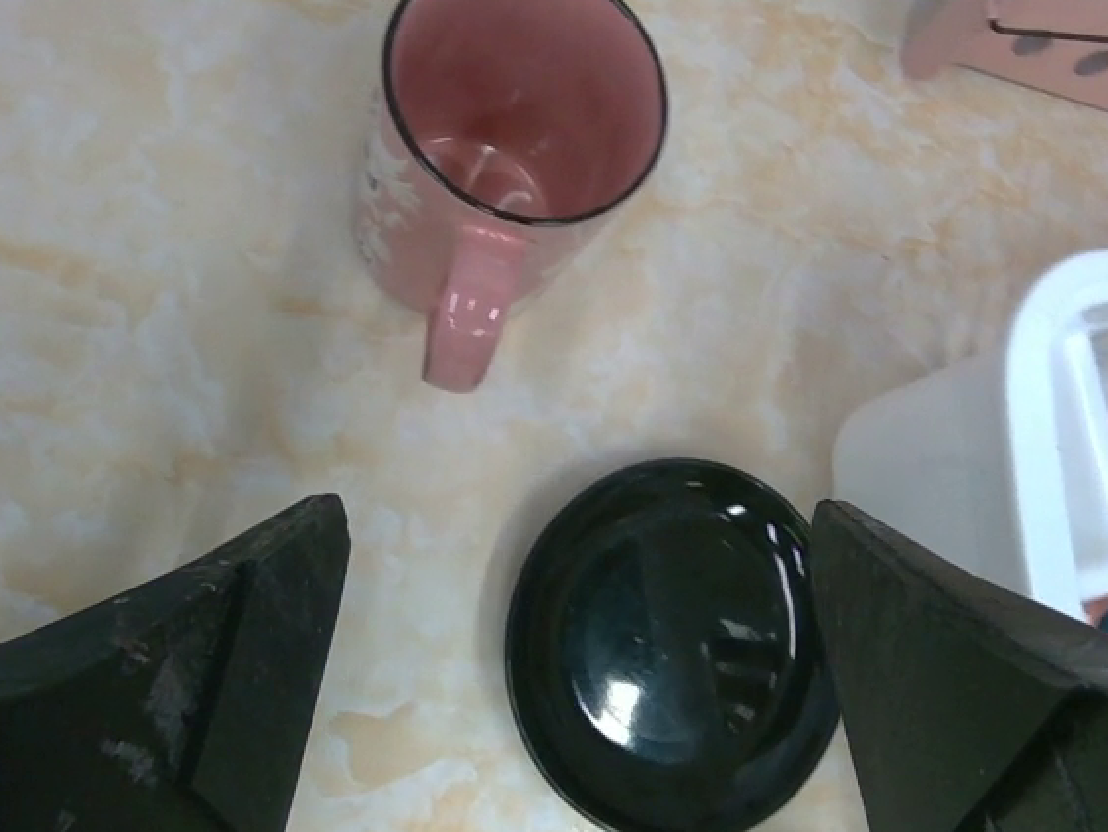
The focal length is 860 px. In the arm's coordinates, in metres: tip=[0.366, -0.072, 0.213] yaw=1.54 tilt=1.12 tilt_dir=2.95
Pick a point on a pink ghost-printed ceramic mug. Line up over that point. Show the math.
Pink ghost-printed ceramic mug: at (519, 107)
Spot straight below the gripper: (406, 568)
Gap right in the picture ≈ 0.027 m
Gap up in the picture ≈ 0.173 m
Picture right, in the arm's axes = (cos(yaw), sin(yaw)) = (cos(1.54), sin(1.54)) = (0.031, 1.000)
Picture up, in the arm's axes = (-sin(yaw), cos(yaw)) = (-1.000, 0.031)
Move = gap right × picture right + gap up × picture up = 0.027 × (0.031, 1.000) + 0.173 × (-1.000, 0.031) = (-0.172, 0.032) m
New position = tip + move = (0.366, -0.072) + (-0.172, 0.032) = (0.194, -0.040) m
Length of the move = √((-0.172)² + 0.032²) = 0.175 m
Lined up before the move (within 0.02 m)? 0.175 ≥ 0.02, so no
